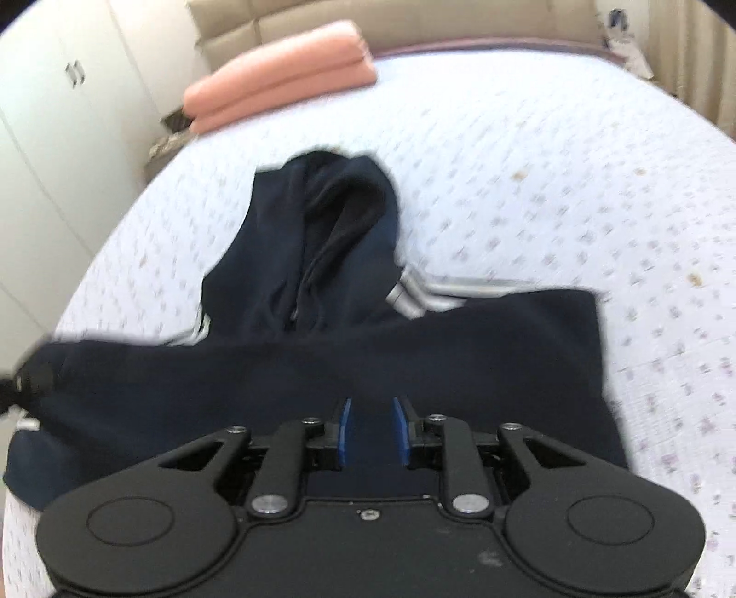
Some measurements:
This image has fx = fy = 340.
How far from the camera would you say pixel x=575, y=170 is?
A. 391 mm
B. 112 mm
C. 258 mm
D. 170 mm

A.

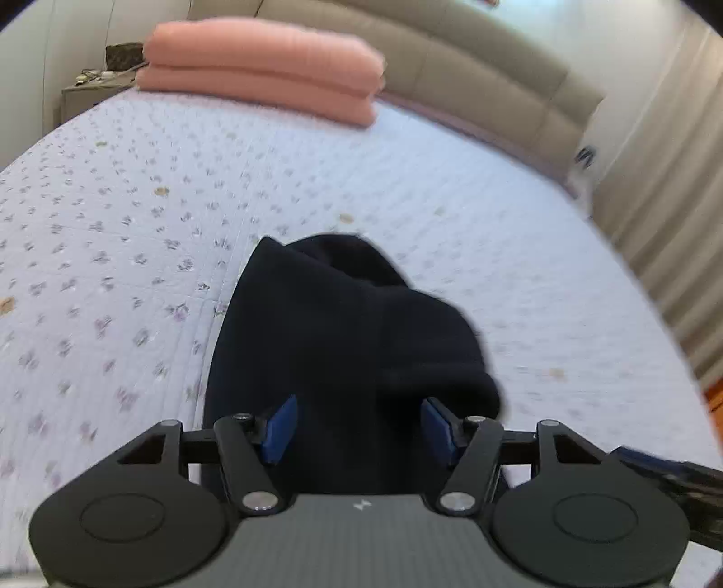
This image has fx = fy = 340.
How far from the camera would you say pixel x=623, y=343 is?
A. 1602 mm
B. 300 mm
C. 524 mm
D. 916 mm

C.

